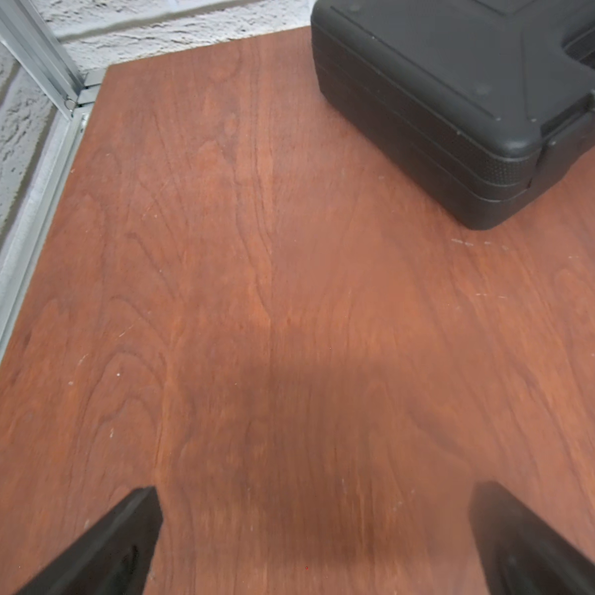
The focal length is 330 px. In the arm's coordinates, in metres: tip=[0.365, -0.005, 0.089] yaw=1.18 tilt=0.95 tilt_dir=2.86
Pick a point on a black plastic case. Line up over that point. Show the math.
Black plastic case: pixel (482, 89)
Where the gripper would land: (345, 487)
Error right in the picture ≈ 0.083 m
Error up in the picture ≈ 0.171 m
Picture right, in the arm's axes = (cos(yaw), sin(yaw)) = (cos(1.18), sin(1.18)) = (0.381, 0.925)
Picture up, in the arm's axes = (-sin(yaw), cos(yaw)) = (-0.925, 0.381)
Move = error right * picture right + error up * picture up = 0.083 * (0.381, 0.925) + 0.171 * (-0.925, 0.381) = (-0.127, 0.142) m
Goal = tip + move = (0.365, -0.005) + (-0.127, 0.142) = (0.238, 0.137) m
Distance to move = sqrt((-0.127)^2 + 0.142^2) = 0.191 m
Already lined up (within 0.02 m)? 0.191 >= 0.02, so no
